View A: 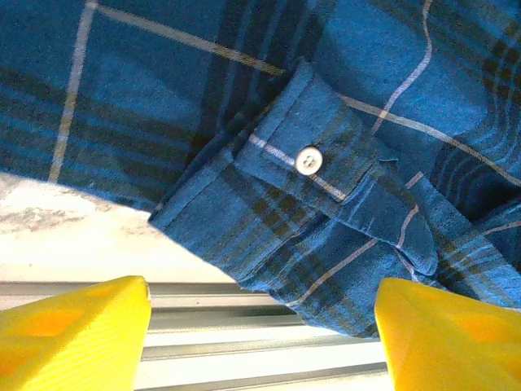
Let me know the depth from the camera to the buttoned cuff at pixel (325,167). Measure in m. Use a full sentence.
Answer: The photo places the buttoned cuff at pixel (325,167) at a depth of 0.144 m.
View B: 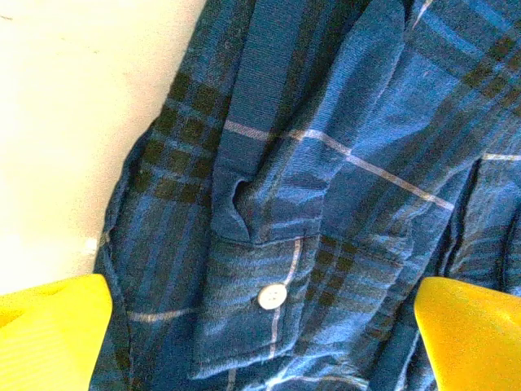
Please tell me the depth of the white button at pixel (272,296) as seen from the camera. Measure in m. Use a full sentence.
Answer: From the lens, the white button at pixel (272,296) is about 0.130 m away.
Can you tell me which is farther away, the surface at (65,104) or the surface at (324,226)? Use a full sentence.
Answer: Between the surface at (324,226) and the surface at (65,104), the one that lies farther from the camera is the surface at (324,226).
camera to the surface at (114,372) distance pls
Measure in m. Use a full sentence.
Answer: The range from the camera to the surface at (114,372) is 0.117 m.
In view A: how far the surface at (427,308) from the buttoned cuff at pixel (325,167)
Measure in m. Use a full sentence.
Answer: The vector from the surface at (427,308) to the buttoned cuff at pixel (325,167) has a length of 0.082 m.
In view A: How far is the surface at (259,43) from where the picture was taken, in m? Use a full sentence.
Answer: The distance between the camera and the surface at (259,43) comes out to 0.128 m.
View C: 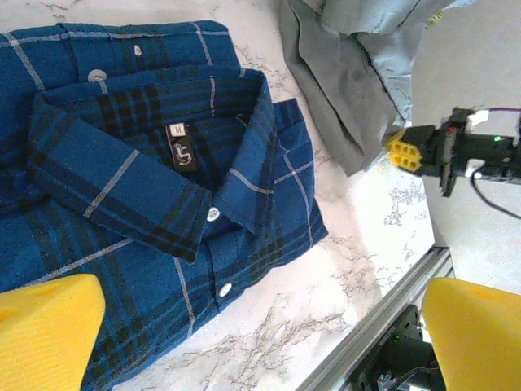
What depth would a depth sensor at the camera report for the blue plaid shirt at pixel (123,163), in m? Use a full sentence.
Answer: In camera coordinates, the blue plaid shirt at pixel (123,163) has a depth of 0.188 m.
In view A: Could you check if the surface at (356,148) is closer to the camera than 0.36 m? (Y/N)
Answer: Y
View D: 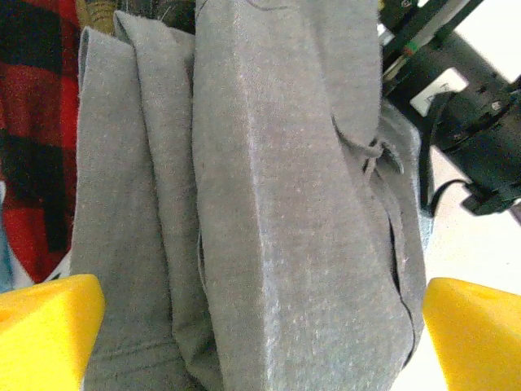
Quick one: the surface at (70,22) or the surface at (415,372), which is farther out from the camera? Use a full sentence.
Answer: Of the pair the surface at (415,372) and the surface at (70,22), the one farther out is the surface at (415,372).
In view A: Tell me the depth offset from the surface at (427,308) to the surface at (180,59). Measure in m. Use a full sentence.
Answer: The depth gap between the surface at (427,308) and the farther surface at (180,59) is 0.050 m.
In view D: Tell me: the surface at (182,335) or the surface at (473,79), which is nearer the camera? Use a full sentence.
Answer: Of the surface at (182,335) and the surface at (473,79), the lower depth value goes to the surface at (182,335).
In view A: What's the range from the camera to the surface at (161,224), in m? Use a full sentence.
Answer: The depth of the surface at (161,224) is 0.133 m.
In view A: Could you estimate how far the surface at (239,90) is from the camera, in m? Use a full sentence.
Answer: From the lens, the surface at (239,90) is about 0.132 m away.
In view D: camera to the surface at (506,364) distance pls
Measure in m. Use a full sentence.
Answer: The estimated depth of the surface at (506,364) from the camera is 0.065 m.
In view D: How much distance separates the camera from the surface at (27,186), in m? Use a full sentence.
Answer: The distance between the camera and the surface at (27,186) comes out to 0.148 m.
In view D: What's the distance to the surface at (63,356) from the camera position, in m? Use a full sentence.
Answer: By my estimate, the surface at (63,356) is 0.078 m from the camera.
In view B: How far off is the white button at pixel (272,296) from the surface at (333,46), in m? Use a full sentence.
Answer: A straight line from the surface at (333,46) to the white button at pixel (272,296) would be 0.095 m long.
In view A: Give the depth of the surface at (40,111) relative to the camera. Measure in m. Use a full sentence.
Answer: In camera coordinates, the surface at (40,111) has a depth of 0.108 m.
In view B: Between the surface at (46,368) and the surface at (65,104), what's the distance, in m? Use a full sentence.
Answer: As the crow flies, the surface at (46,368) to the surface at (65,104) is 0.070 m.
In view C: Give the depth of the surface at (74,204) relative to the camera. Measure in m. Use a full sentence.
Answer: The estimated depth of the surface at (74,204) from the camera is 0.176 m.
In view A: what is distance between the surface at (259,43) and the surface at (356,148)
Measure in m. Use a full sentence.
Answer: Measured point to point, the surface at (259,43) and the surface at (356,148) are 0.061 m apart.
